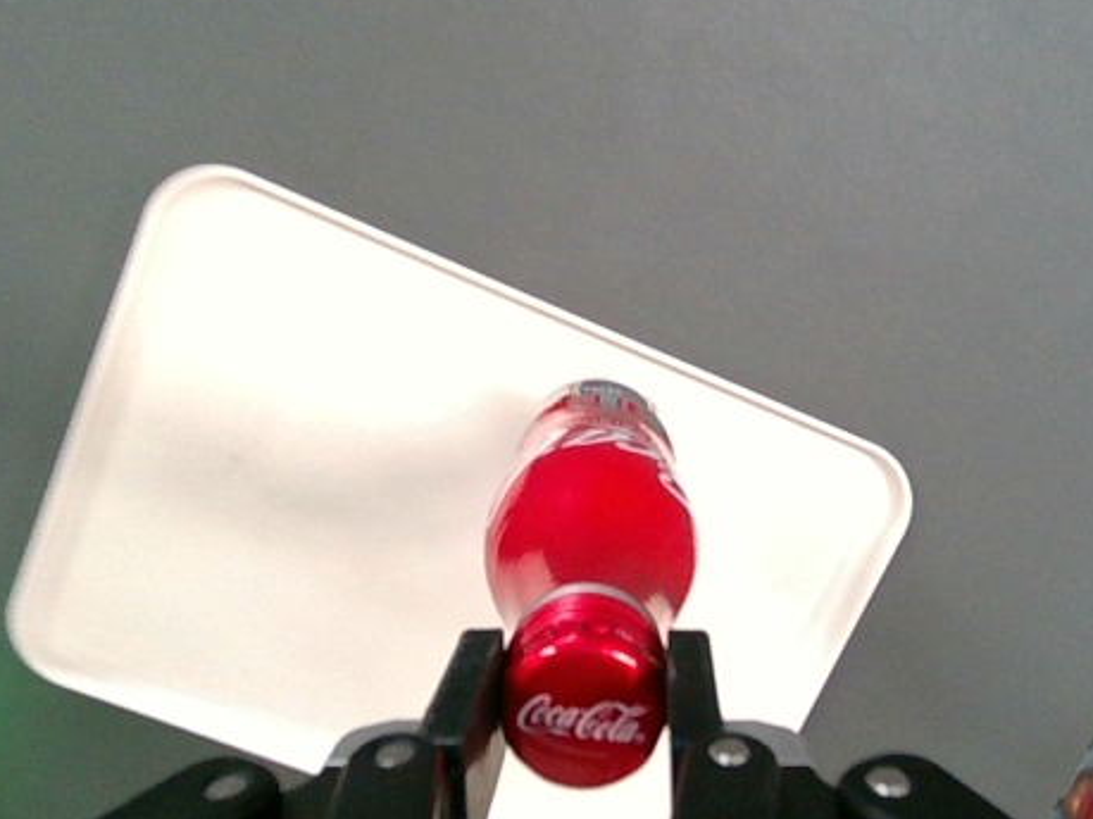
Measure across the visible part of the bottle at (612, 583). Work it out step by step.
Actual span ≈ 4.2 cm
Endpoints: (489, 583), (689, 583)
Apparent span = 689 - 489 = 200 px
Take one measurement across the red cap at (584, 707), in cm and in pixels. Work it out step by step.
Actual span ≈ 3.1 cm
Endpoints: (584, 584), (584, 786)
Apparent span = 786 - 584 = 202 px
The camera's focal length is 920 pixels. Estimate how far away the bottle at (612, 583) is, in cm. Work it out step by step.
Distance from the camera = focal length · actual span / apparent span = 920 · 4.2 / 200 = 19.3 cm
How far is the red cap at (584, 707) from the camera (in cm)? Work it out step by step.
Distance from the camera = focal length · actual span / apparent span = 920 · 3.1 / 202 = 14.1 cm
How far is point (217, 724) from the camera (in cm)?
45.0
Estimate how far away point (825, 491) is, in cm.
45.1
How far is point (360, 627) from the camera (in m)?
0.445
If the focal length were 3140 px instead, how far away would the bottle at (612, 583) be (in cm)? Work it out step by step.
Distance from the camera = focal length · actual span / apparent span = 3140 · 4.2 / 200 = 65.9 cm
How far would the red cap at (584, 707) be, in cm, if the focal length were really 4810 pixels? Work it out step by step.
Distance from the camera = focal length · actual span / apparent span = 4810 · 3.1 / 202 = 73.8 cm
